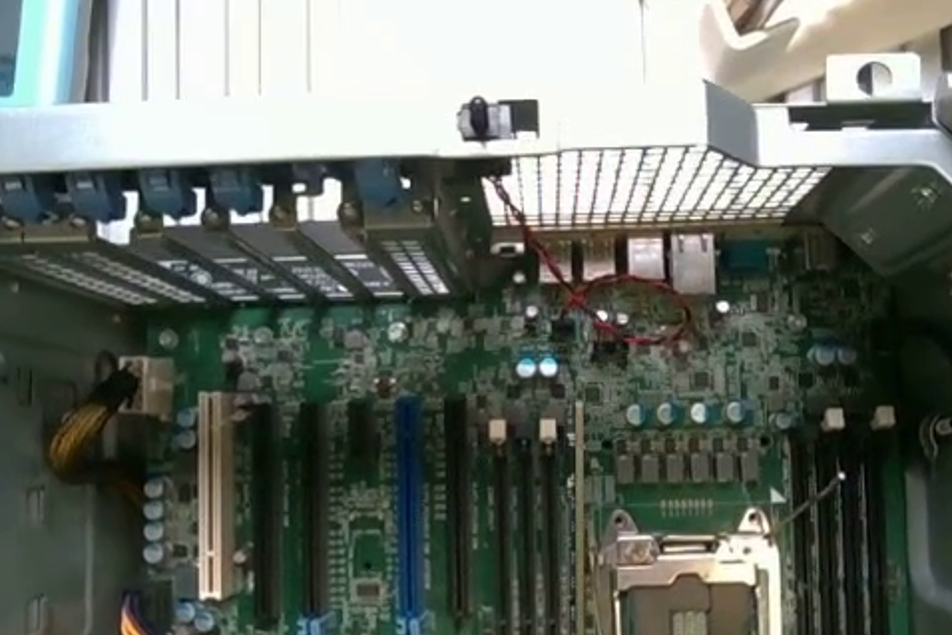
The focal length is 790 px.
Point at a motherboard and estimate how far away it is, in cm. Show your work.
Location: (425, 510)
Opposite edges: (147, 570), (900, 498)
Size in the image = √((900 − 147)² + (570 − 498)²) = 756 px
Physical size ≈ 32.1 cm
Depth = focal length × physical size ÷ size in the image = 790 × 32.1 ÷ 756 = 33.5 cm
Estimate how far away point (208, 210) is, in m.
0.228
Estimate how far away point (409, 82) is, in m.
0.363
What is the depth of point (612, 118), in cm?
18.6
